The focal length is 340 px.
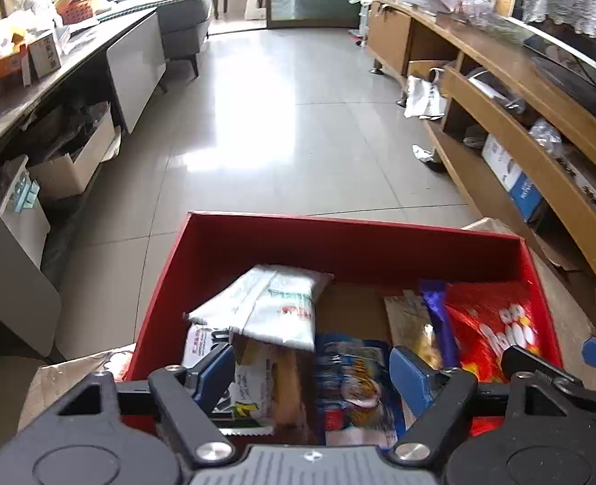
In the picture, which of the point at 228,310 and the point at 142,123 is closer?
the point at 228,310

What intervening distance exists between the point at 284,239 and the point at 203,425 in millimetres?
196

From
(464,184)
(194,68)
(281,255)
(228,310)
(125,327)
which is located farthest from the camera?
(194,68)

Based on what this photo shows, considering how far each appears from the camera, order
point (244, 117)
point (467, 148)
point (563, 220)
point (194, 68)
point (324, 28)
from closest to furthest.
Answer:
point (563, 220), point (467, 148), point (244, 117), point (194, 68), point (324, 28)

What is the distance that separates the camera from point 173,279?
219mm

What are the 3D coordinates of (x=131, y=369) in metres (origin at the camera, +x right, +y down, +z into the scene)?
(-0.097, 0.071, 0.169)

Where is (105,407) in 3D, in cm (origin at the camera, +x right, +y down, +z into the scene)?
(-4.9, 4.0, 6.7)

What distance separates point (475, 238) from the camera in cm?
23.4

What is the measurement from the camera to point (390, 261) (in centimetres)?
25.8

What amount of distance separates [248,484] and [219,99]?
1.290m

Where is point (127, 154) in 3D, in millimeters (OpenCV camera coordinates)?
(-524, -278, 926)

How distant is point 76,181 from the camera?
0.580 meters

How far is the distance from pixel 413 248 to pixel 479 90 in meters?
0.507

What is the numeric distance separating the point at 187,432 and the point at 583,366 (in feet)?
1.102

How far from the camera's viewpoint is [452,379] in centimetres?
8.8

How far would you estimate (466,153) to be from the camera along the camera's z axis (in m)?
0.698

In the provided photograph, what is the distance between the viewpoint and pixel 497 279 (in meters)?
0.250

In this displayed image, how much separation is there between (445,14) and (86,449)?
1.152 m

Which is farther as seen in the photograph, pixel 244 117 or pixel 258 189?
pixel 244 117

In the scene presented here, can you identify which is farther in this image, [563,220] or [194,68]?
[194,68]

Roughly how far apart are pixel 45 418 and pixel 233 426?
11.6cm

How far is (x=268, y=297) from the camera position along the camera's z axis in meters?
0.199

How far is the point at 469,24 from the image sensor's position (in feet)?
2.397
